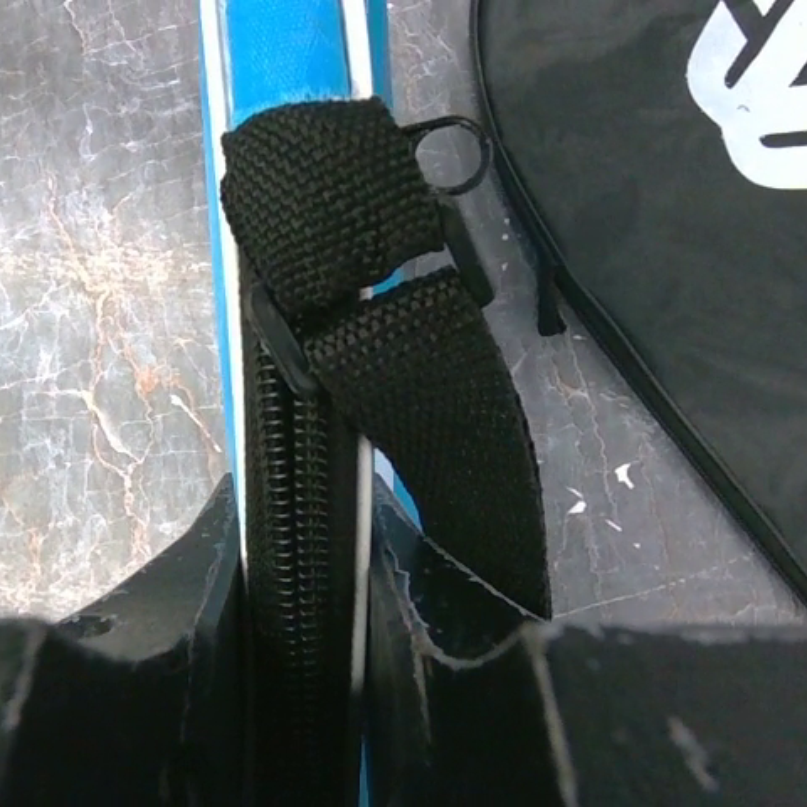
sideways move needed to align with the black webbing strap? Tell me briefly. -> 0.004 m right, roughly.
